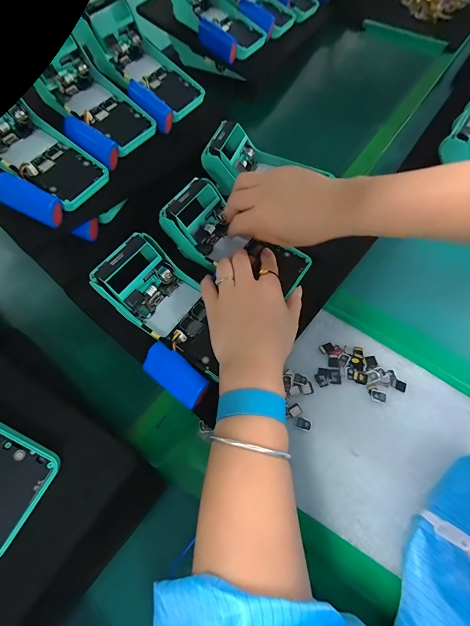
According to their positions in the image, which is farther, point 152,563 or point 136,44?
point 136,44

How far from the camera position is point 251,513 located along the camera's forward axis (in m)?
0.194

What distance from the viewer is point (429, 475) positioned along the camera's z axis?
0.286 metres

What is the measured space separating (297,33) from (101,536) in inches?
37.55

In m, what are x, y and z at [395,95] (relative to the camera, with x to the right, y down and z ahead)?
(0.390, -0.527, 0.739)

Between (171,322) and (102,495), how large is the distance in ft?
0.634

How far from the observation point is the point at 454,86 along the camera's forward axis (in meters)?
0.612

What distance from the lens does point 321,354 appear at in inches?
13.53

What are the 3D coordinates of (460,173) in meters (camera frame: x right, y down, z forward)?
(0.183, -0.113, 0.248)

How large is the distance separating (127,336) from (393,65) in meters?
0.822

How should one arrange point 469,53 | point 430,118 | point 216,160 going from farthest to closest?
point 469,53, point 430,118, point 216,160

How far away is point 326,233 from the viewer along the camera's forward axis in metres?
0.295

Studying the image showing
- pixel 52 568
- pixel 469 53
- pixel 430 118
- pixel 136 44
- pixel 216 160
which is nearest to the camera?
pixel 52 568

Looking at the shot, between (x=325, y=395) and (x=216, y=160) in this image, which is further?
(x=216, y=160)

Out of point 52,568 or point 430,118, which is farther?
point 430,118

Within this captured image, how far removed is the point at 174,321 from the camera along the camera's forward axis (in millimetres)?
330

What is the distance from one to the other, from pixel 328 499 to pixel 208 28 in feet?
2.199

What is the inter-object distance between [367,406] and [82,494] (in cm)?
30.3

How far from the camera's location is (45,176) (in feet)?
1.176

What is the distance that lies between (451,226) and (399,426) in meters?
0.195

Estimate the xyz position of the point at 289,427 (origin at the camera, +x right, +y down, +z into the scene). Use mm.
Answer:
(55, 116, 309)

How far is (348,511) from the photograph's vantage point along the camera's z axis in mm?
277

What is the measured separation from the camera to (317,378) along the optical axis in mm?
332
